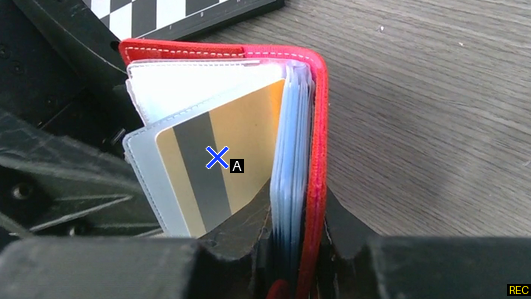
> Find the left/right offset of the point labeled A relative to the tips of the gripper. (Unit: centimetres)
left by 2.9
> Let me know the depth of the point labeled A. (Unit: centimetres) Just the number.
12.1
